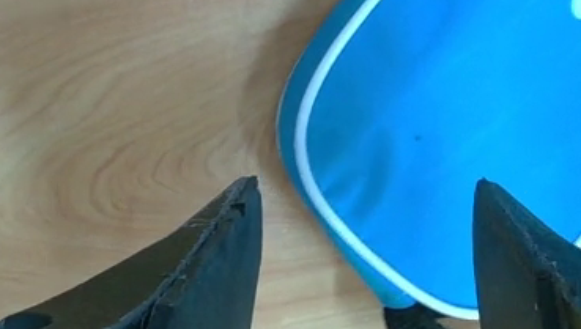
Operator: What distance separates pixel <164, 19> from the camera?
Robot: 17.9 centimetres
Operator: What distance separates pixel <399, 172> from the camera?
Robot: 18.0 centimetres
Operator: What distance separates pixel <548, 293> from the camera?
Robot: 8.6 centimetres
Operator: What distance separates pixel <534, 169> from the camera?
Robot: 19.2 centimetres
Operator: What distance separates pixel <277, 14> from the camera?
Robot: 18.9 centimetres
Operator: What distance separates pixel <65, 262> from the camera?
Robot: 18.7 centimetres
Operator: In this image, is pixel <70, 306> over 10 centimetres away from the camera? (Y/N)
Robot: N
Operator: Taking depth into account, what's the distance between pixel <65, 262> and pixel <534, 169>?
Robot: 13.1 centimetres
